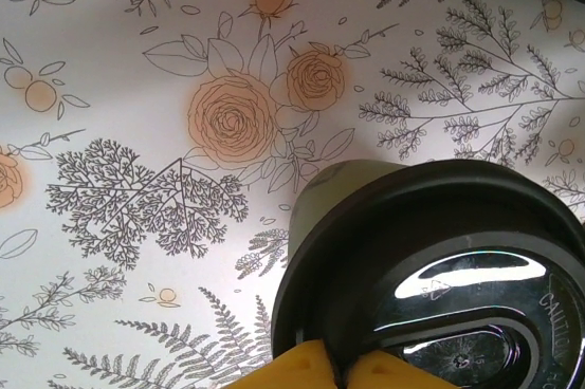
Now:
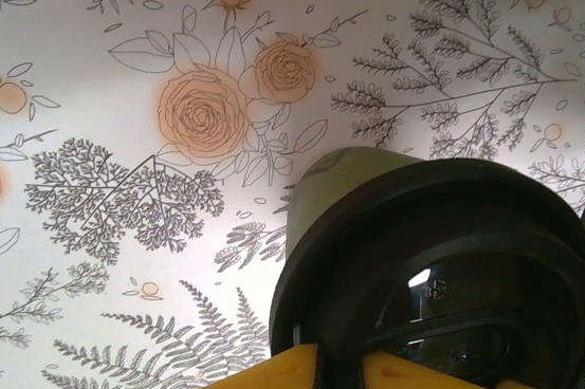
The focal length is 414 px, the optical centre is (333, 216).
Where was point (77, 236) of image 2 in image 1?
[97, 239]
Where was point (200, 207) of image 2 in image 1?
[224, 212]
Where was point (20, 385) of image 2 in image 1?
out of view
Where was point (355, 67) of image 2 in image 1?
[383, 78]
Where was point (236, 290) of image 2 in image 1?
[255, 297]
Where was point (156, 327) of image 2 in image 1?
[171, 335]
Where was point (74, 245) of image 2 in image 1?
[93, 249]
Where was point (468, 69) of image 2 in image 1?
[489, 84]
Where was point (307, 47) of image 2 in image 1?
[338, 57]
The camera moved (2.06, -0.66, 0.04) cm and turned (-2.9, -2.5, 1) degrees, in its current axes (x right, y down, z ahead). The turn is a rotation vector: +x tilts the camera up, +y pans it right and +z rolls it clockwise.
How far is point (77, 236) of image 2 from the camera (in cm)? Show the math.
In image 1: (97, 239)
Lens distortion: small
Without the rotation = (97, 239) rotated by (2.9, 2.5, -1) degrees = (121, 222)
Parallax in x = 121 − 77 = 44 px
Pixels from centre = 121 − 333 = -212 px
Depth = (focal length × move right − pixels from centre × move ahead) ÷ parallax = (414 × 2.06 − (-212) × 0.04) ÷ 44 = (852.84 − (-8.48)) ÷ 44 = 861.32 ÷ 44 = 19.6 cm
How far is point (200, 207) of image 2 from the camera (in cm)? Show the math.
In image 1: (224, 212)
Lens distortion: small
Without the rotation = (224, 212) rotated by (2.9, 2.5, -1) degrees = (243, 193)
Parallax in x = 243 − 200 = 43 px
Pixels from centre = 243 − 333 = -90 px
Depth = (focal length × move right − pixels from centre × move ahead) ÷ parallax = (414 × 2.06 − (-90) × 0.04) ÷ 43 = (852.84 − (-3.6)) ÷ 43 = 856.44 ÷ 43 = 19.9 cm
